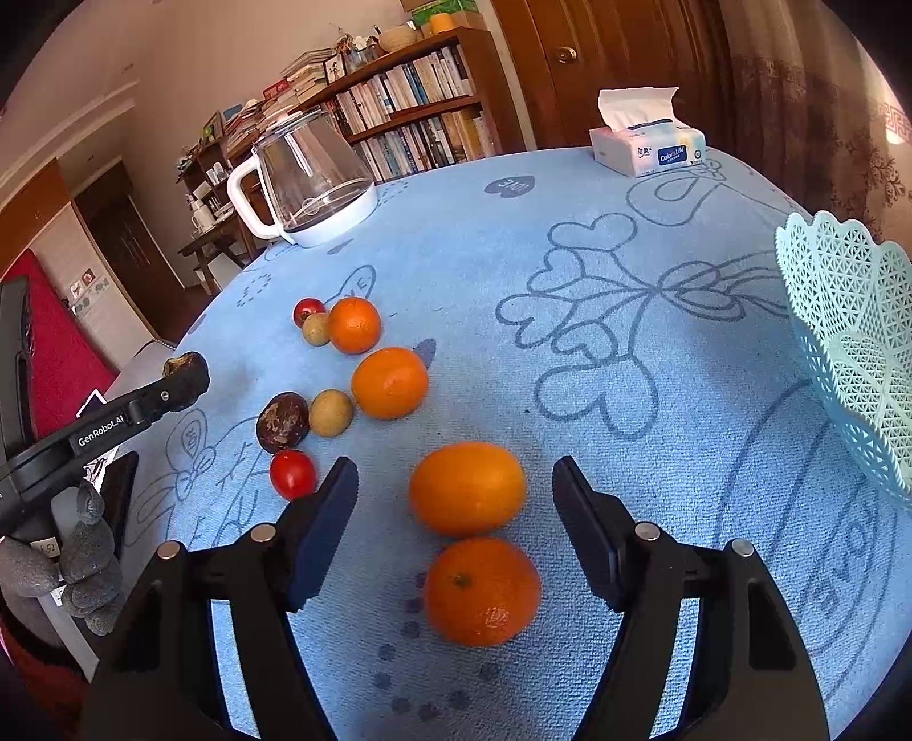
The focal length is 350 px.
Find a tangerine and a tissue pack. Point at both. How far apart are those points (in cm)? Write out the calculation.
Tangerine: at (391, 379), depth ≈ 17.5 cm
Tissue pack: at (641, 137), depth ≈ 27.9 cm
Offset in the image plane ≈ 35.5 cm
Depth offset = 27.9 - 17.5 = 10.4 cm
Straight-line distance = √(offset in the image plane² + depth offset²) = √(35.5² + 10.4²) = 37.0 cm
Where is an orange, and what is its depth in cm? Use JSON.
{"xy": [483, 587], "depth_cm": 9.2}
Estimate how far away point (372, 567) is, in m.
0.134
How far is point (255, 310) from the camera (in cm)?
35.3
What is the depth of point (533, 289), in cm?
22.7
